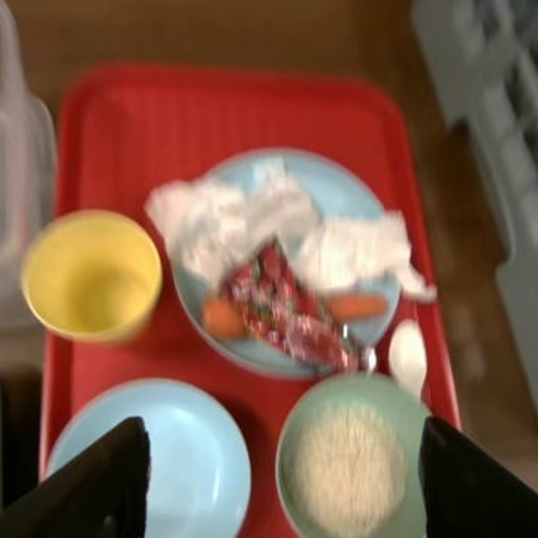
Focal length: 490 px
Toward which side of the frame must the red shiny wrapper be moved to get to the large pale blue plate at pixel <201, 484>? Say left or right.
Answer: Left
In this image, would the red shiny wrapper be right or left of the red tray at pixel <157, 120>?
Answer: Right
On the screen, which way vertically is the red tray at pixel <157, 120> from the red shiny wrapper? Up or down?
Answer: Up
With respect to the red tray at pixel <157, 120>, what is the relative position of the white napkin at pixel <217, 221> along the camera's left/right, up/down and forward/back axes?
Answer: Right 6.1 cm, then down 9.4 cm, then back 6.4 cm
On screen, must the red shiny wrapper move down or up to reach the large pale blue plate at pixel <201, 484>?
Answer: Down
